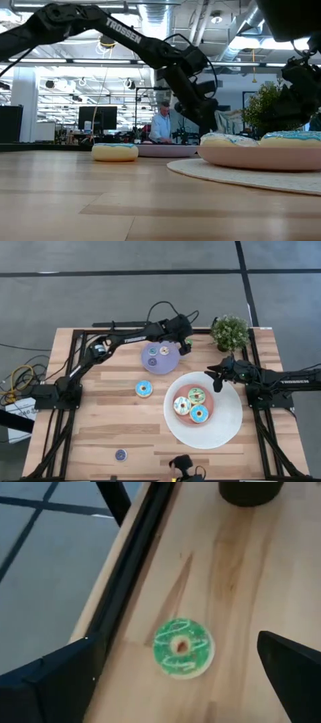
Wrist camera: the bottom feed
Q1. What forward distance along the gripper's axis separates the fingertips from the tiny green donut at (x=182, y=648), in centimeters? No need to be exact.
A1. 4

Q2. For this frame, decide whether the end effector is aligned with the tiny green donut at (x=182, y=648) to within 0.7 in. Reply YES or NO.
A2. NO

